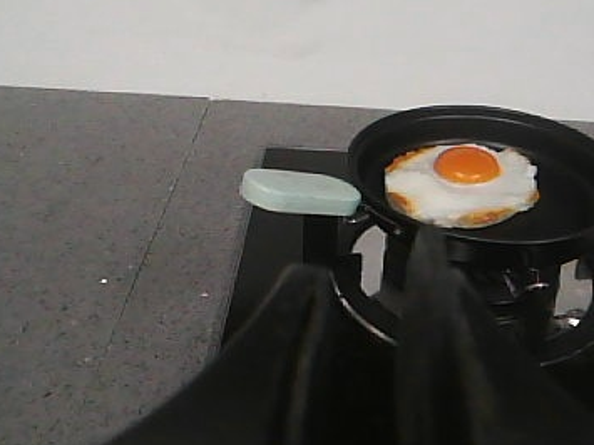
- farther target (pixel <253, 139>, pixel <251, 198>): pixel <253, 139>
- further back: pixel <149, 89> or pixel <477, 219>: pixel <149, 89>
- estimated depth of pixel <554, 96>: 0.753 metres
